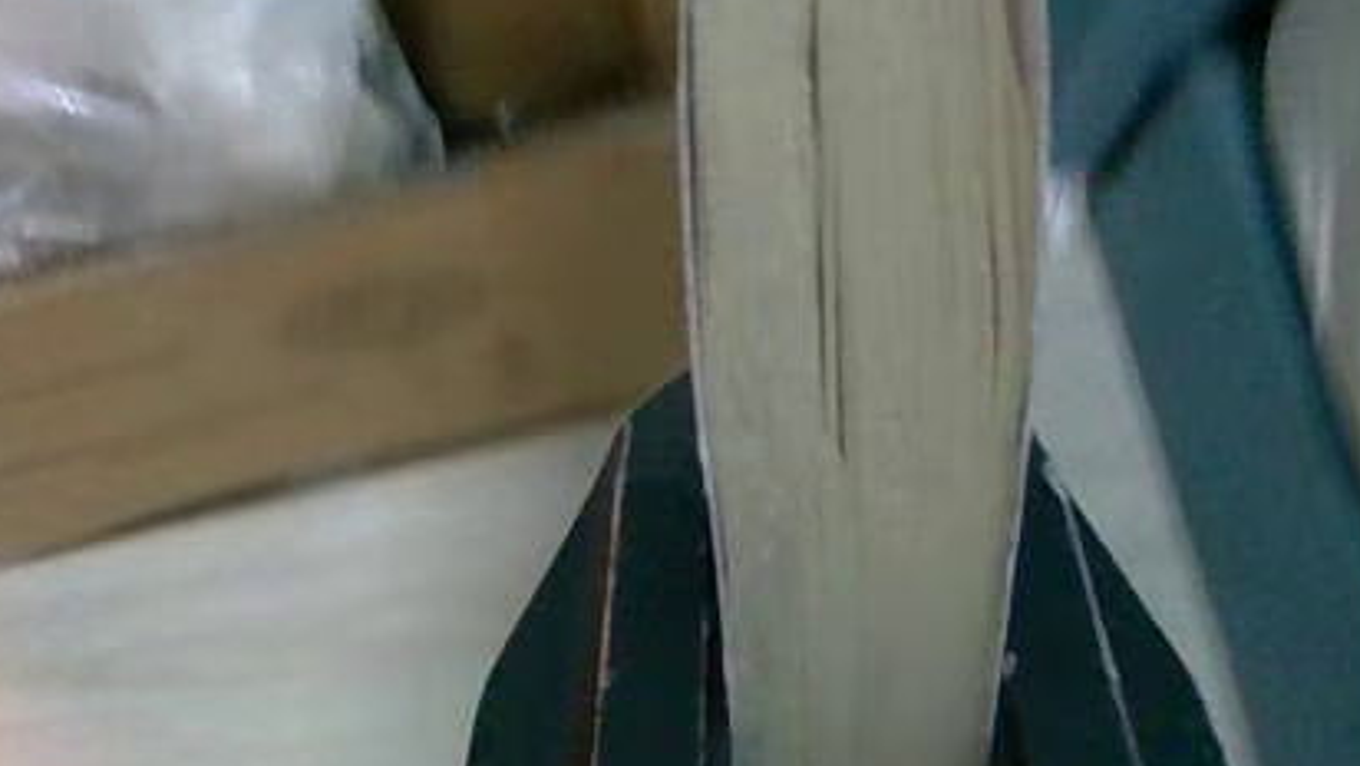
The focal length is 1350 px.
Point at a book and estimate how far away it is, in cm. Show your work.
Location: (866, 64)
Opposite edges: (691, 277), (1031, 277)
Apparent size = 1031 − 691 = 340 px
True size ≈ 1.7 cm
Depth = focal length × true size / apparent size = 1350 × 1.7 / 340 = 6.8 cm
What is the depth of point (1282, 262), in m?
0.694
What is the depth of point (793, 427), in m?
0.068
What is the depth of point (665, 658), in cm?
7.1
